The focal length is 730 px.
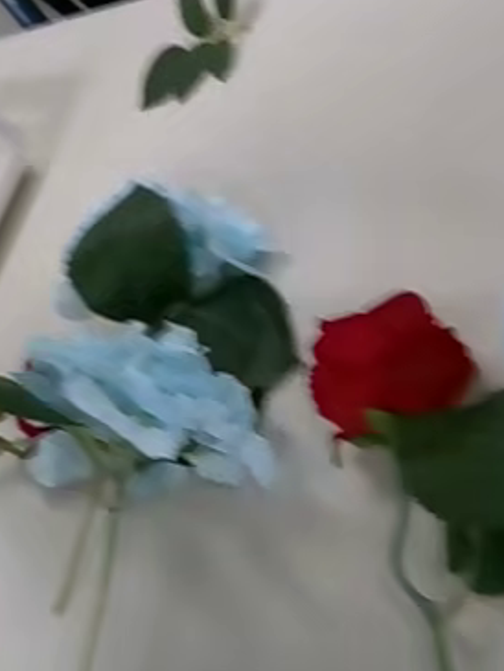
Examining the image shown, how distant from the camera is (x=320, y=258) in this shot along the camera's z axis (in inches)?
18.29

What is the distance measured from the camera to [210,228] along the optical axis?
0.470 meters

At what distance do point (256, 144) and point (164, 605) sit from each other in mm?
332

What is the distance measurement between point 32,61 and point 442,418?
2.662ft

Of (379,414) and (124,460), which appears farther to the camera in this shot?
(124,460)

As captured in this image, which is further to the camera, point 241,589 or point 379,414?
point 241,589

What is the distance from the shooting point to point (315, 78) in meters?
0.527

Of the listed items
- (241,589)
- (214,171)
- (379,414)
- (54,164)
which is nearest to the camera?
(379,414)

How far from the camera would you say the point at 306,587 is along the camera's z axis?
394 millimetres

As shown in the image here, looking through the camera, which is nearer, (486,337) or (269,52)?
(486,337)

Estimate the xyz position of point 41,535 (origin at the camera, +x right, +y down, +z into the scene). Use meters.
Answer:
(-0.162, 0.154, 0.567)

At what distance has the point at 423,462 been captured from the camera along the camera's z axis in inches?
11.09

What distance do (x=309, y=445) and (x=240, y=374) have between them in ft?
0.233

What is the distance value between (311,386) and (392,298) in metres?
0.062

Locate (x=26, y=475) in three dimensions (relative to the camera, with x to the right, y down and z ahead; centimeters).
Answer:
(-18.7, 11.5, 60.8)

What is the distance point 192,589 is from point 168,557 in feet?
0.097

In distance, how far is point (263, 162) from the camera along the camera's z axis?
21.02 inches

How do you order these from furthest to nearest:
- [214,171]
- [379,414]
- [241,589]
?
[214,171]
[241,589]
[379,414]

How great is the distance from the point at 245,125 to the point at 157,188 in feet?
0.398

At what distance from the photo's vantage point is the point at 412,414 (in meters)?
0.331

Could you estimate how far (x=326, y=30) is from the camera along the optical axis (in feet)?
1.760

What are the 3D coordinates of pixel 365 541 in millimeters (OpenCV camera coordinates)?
(58, 105, 380)

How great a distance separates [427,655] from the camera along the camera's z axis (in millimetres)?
340
